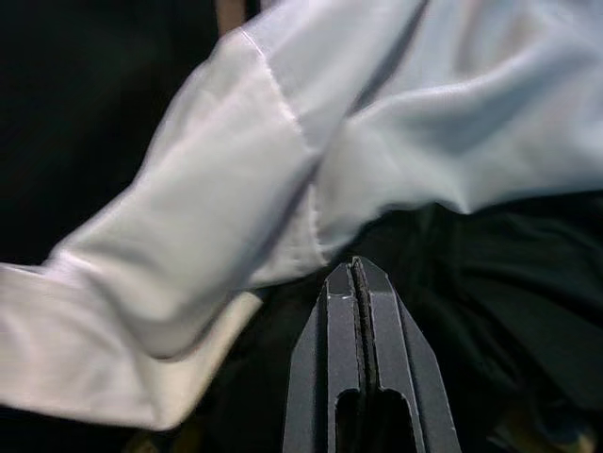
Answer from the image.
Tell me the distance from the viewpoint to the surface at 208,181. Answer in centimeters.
11.7 centimetres.

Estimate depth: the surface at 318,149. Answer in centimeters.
It's about 11.7 centimetres away.

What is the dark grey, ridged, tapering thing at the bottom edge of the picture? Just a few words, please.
The gripper's closed fingers

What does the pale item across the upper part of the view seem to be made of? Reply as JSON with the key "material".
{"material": "fabric"}

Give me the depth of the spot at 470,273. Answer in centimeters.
Close to 12.2 centimetres.

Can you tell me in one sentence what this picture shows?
A robot gripper's grey fingers point toward a rumpled white piece of clothing with visible seams, with dark cloth beneath it.

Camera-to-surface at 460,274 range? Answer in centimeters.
Roughly 12.0 centimetres from the viewpoint.

